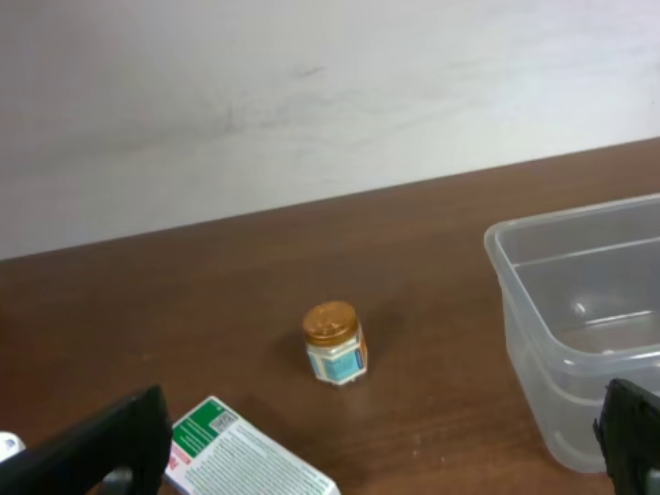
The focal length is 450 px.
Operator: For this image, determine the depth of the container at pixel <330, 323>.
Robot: 314 millimetres
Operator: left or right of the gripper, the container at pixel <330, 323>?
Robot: Left
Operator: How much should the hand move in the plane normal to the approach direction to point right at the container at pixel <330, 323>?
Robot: 42 millimetres to the left, 113 millimetres down
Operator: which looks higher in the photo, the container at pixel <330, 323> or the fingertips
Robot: The container at pixel <330, 323>
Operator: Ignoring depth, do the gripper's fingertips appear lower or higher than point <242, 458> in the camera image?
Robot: Higher
